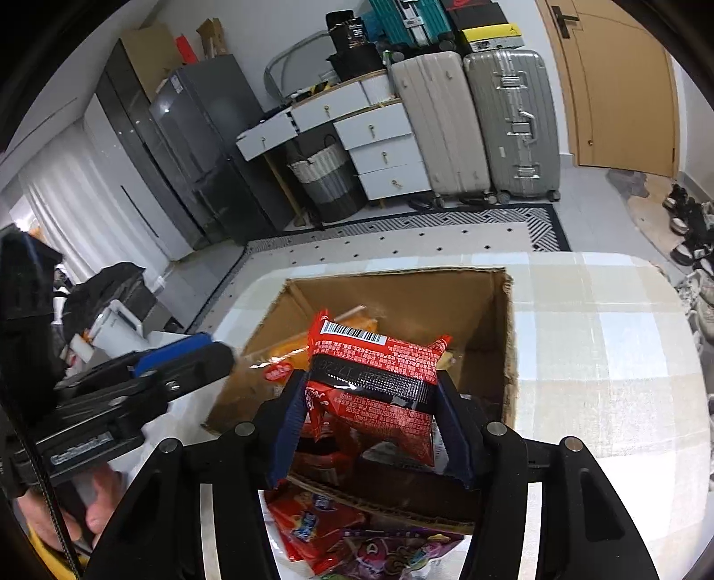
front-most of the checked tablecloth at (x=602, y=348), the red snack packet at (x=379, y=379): the red snack packet
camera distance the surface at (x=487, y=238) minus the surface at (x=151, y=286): -142 cm
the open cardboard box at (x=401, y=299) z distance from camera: 20 cm
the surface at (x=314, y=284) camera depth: 23 cm
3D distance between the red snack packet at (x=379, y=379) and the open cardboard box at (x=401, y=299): 11 cm
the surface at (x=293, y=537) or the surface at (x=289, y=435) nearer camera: the surface at (x=289, y=435)
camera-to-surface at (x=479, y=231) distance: 103 cm
